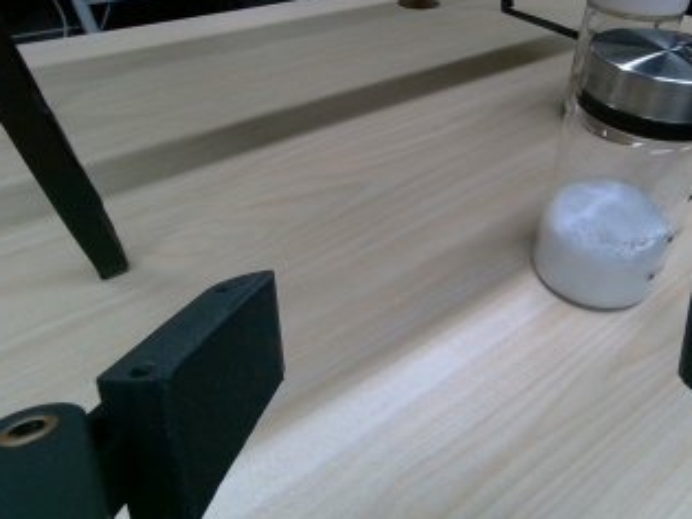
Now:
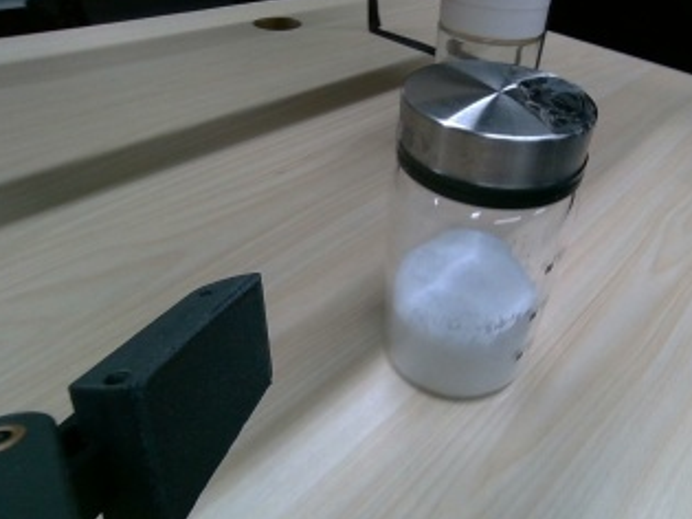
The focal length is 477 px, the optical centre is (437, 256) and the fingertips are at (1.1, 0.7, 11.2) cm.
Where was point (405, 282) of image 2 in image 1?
[559, 209]
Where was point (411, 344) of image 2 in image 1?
[562, 256]
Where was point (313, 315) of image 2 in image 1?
[469, 238]
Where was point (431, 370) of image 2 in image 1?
[576, 280]
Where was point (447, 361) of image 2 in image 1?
[592, 272]
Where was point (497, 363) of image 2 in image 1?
[633, 279]
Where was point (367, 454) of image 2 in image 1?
[522, 337]
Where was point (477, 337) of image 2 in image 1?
[622, 251]
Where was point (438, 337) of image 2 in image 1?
[589, 249]
